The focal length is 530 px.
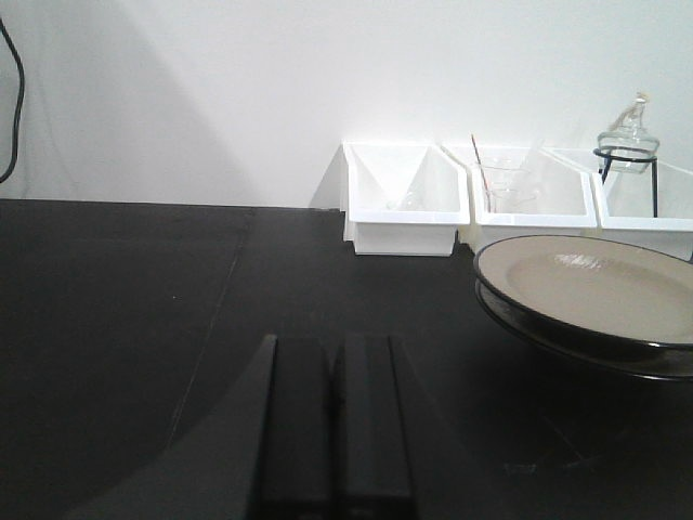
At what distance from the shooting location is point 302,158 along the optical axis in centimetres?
87.7

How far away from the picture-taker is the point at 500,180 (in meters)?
0.867

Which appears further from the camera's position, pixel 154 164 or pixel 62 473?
pixel 154 164

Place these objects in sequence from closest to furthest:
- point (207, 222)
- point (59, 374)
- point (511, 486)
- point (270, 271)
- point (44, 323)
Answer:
point (511, 486) → point (59, 374) → point (44, 323) → point (270, 271) → point (207, 222)

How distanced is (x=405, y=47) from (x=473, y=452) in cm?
62.7

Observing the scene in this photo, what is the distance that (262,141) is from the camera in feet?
2.842

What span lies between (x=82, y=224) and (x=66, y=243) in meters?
0.077

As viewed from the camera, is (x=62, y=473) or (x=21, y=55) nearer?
(x=62, y=473)

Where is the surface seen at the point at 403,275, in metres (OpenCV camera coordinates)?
(0.085, 0.048, 0.653)

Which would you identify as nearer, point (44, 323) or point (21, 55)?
point (44, 323)

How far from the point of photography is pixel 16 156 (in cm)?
81.4

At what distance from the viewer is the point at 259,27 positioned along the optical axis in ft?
2.648

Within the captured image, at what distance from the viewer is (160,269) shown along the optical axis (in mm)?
648

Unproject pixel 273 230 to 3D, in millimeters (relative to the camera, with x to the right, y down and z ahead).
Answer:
(-88, -9, 786)

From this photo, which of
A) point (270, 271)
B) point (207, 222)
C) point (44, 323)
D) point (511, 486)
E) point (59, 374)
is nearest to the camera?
point (511, 486)

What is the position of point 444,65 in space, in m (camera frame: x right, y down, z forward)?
(0.172, -0.265, 0.832)

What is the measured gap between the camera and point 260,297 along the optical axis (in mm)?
587

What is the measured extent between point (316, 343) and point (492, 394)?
0.368 meters

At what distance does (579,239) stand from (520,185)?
0.970 feet

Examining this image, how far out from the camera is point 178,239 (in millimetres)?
741

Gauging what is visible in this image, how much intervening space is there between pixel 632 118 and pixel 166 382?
27.15 inches

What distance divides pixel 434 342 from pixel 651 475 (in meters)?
0.198

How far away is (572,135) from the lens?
0.878 metres
